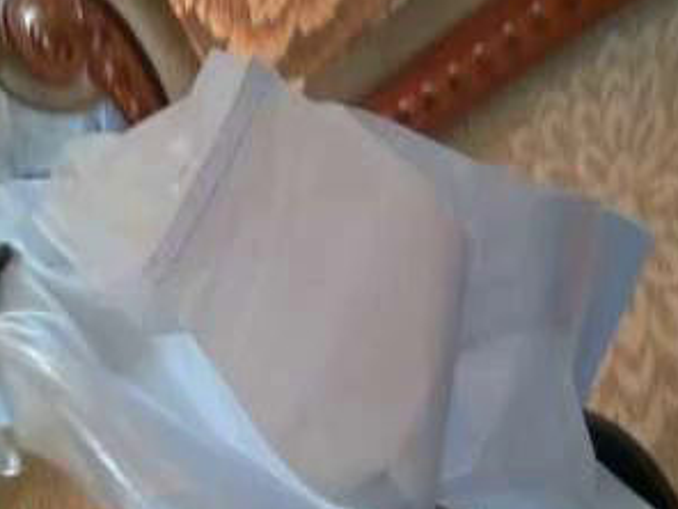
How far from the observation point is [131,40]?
0.991 m

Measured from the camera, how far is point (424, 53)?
0.937 m

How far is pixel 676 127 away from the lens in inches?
31.89

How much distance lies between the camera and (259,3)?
0.838 meters

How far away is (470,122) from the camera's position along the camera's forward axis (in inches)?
42.33

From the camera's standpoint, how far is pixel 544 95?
99.0cm

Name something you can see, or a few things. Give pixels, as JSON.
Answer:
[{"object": "bag", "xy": [317, 322]}]

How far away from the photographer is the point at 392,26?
2.968 feet

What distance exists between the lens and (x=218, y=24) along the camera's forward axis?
866 mm
